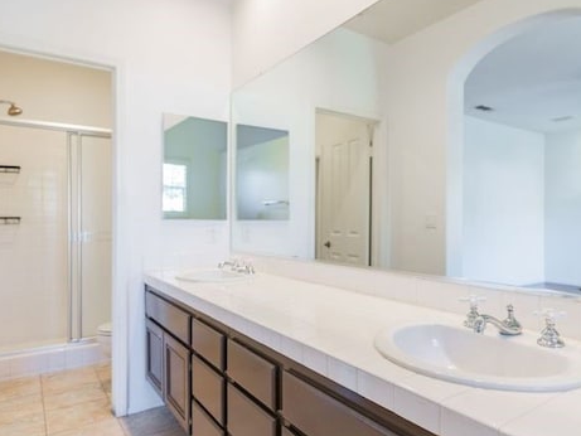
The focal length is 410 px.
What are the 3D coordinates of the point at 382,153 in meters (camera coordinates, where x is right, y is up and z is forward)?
(0.40, 0.28, 1.71)

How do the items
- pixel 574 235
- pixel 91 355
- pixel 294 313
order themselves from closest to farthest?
1. pixel 574 235
2. pixel 294 313
3. pixel 91 355

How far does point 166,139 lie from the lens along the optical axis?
2.58 metres

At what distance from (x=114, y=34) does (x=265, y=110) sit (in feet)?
3.02

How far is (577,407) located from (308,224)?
1.64 meters

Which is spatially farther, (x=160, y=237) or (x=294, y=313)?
(x=160, y=237)

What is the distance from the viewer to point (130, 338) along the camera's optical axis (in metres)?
2.48

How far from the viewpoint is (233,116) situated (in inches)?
109

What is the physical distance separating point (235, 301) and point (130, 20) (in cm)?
183

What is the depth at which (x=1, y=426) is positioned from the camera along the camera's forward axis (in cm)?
237

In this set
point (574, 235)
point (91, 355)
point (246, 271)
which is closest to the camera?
point (574, 235)

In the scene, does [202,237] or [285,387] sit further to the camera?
[202,237]

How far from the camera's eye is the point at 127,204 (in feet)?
8.07

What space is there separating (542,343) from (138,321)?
218 cm

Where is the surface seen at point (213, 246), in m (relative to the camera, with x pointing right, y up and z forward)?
(-0.49, -0.19, 2.74)

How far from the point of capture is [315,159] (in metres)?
2.16

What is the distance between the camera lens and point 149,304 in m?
2.40

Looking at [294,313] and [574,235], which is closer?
[574,235]

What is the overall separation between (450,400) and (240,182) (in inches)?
88.0

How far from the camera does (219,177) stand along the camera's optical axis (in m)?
2.78

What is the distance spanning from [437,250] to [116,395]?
2.03 metres

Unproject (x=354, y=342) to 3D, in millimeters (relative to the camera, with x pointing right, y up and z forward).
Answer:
(166, -317, 1026)

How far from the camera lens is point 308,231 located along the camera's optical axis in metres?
2.19
